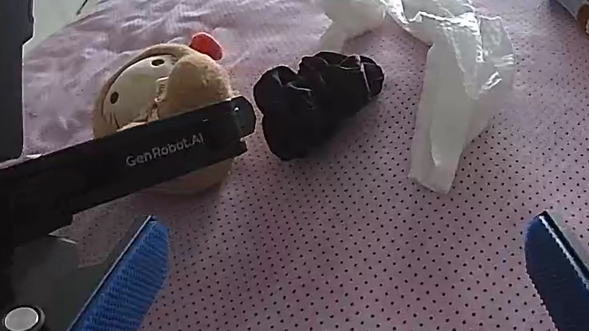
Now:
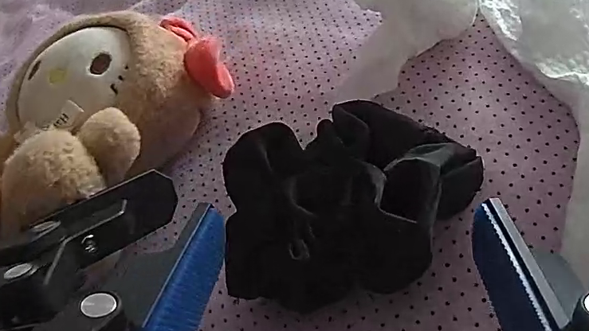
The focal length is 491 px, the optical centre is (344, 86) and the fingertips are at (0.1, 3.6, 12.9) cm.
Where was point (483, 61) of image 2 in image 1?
[389, 36]
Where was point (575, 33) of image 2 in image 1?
[431, 7]
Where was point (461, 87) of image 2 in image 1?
[377, 48]
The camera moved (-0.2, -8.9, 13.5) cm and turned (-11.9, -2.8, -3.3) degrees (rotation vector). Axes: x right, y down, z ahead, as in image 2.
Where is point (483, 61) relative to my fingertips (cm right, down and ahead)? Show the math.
Same point in image 1: (389, 36)
Lens distortion: small
With the camera's turn undone = (389, 36) rotated by (11.9, 2.8, 3.3) degrees = (422, -68)
Disparity in y = -68 - 61 = -129 px
Pixels from centre = -68 - 86 = -154 px
Depth = (focal length · move down - pixels from centre · move ahead) / disparity = (491 · (-8.9) - (-154) · 13.5) / (-129) = (-4369.9 - (-2079)) / (-129) = -2290.9 / (-129) = 17.8 cm
Right of the camera ≈ 5.2 cm
Down from the camera ≈ -0.9 cm
From the fingertips = (right, down, depth) - fingertips = (5.2, -0.9, 17.8) - (0.1, 3.6, 12.9) = (5.1, -4.5, 4.9) cm
Between the fingers? no
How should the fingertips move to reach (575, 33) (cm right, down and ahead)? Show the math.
Same point in image 1: (431, 7)
Lens distortion: significant, but it mostly cancels in the depth
With the camera's turn undone = (431, 7) rotated by (11.9, 2.8, 3.3) degrees = (470, -98)
Disparity in y = -98 - 33 = -131 px
Pixels from centre = -98 - 86 = -184 px
Depth = (focal length · move down - pixels from centre · move ahead) / disparity = (491 · (-8.9) - (-184) · 13.5) / (-131) = (-4369.9 - (-2484)) / (-131) = -1885.9 / (-131) = 14.4 cm
Right of the camera ≈ 7.4 cm
Down from the camera ≈ -1.7 cm
From the fingertips = (right, down, depth) - fingertips = (7.4, -1.7, 14.4) - (0.1, 3.6, 12.9) = (7.3, -5.3, 1.5) cm
Between the fingers? no
